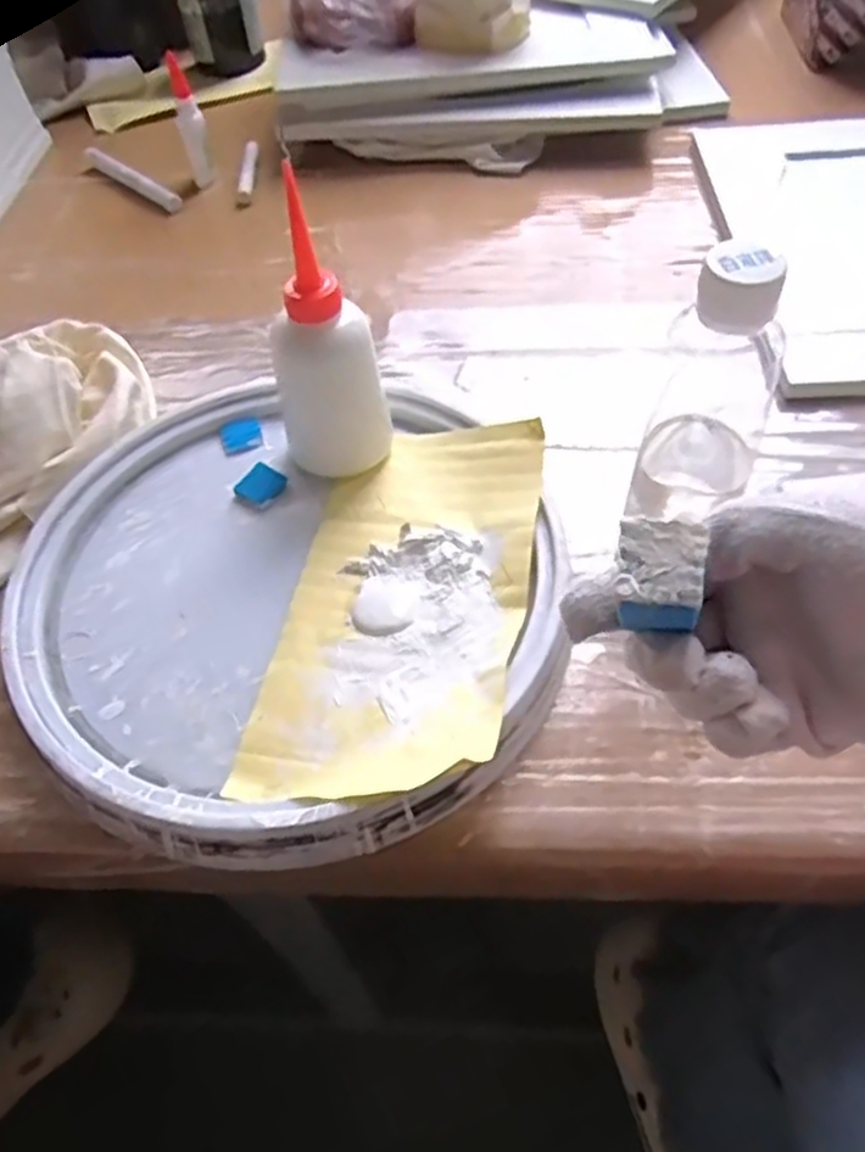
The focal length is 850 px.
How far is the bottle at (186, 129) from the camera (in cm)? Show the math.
Endpoints: (168, 51), (210, 184)
Actual size ~ 12.1 cm
Size in pixels = sqrt((210 - 168)**2 + (184 - 51)**2) = 139 px
Distance from the camera = focal length * actual size / size in pixels = 850 * 12.1 / 139 = 74.0 cm
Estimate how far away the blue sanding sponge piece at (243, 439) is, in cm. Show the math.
Endpoints: (220, 442), (262, 430)
Actual size ~ 2.7 cm
Size in pixels = sqrt((262 - 220)**2 + (442 - 430)**2) = 44 px
Distance from the camera = focal length * actual size / size in pixels = 850 * 2.7 / 44 = 52.2 cm
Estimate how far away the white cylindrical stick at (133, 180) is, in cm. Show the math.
Endpoints: (85, 151), (181, 208)
Actual size ~ 10.2 cm
Size in pixels = sqrt((181 - 85)**2 + (208 - 151)**2) = 112 px
Distance from the camera = focal length * actual size / size in pixels = 850 * 10.2 / 112 = 77.4 cm
